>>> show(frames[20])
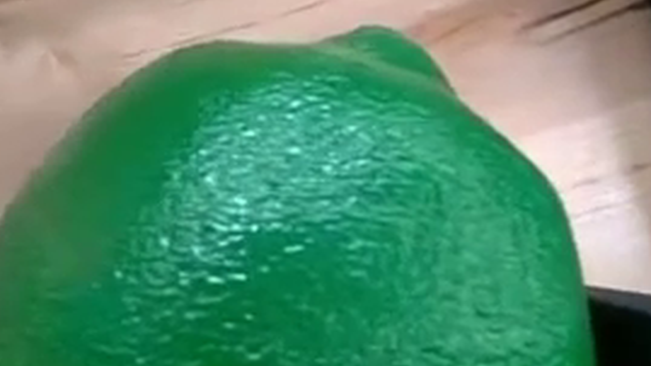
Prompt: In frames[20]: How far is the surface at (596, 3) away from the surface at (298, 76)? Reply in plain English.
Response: The distance from the surface at (596, 3) to the surface at (298, 76) is 9.6 centimeters.

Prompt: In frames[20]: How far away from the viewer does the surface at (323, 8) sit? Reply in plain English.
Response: Measured from the camera, the surface at (323, 8) is 13.6 centimeters away.

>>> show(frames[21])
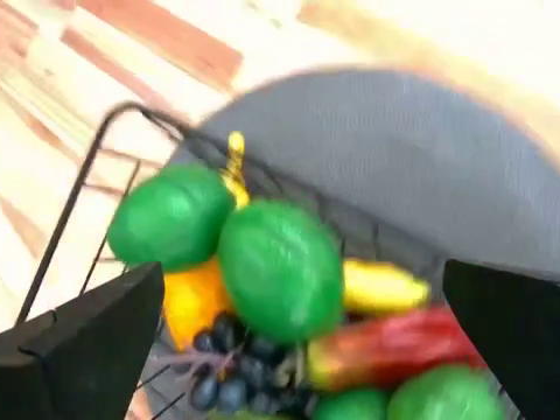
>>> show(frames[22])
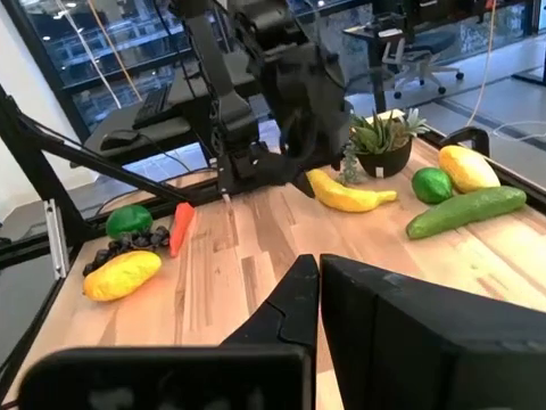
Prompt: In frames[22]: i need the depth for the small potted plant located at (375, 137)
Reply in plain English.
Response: Relative to the camera, the small potted plant located at (375, 137) sits at a depth of 61.5 centimeters.

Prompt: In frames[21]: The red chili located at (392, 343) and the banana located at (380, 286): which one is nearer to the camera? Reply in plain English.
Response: In the comparison between the red chili located at (392, 343) and the banana located at (380, 286), the closer to the camera is the red chili.

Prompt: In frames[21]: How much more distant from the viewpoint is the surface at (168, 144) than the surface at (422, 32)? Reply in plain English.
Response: Measured from the camera, the surface at (168, 144) sits behind the surface at (422, 32) by 7.5 centimeters.

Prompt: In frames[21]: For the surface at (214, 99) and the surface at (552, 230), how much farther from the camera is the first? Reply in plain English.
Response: The extra depth of the surface at (214, 99) over the surface at (552, 230) is 9.7 centimeters.

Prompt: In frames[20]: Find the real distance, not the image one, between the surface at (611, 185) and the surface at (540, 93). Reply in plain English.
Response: Going straight from the surface at (611, 185) to the surface at (540, 93) covers 2.1 centimeters.

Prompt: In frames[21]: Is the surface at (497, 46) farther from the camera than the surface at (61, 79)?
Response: No.

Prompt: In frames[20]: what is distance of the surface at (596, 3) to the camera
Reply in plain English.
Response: The estimated depth of the surface at (596, 3) from the camera is 15.6 centimeters.

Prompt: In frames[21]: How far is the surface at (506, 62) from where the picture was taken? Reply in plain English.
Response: The surface at (506, 62) appears at a camera distance of 25.7 centimeters.

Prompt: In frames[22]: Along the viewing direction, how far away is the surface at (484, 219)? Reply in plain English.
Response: The surface at (484, 219) sits 49.2 centimeters from the camera.

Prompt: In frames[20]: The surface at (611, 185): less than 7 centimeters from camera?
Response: No.

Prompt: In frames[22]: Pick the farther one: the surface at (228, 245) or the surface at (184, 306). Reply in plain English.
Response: Between the surface at (228, 245) and the surface at (184, 306), the more distant from the lens is the surface at (228, 245).

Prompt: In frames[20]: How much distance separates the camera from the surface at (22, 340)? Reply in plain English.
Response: From where the picture was taken, the surface at (22, 340) is about 6.8 centimeters away.

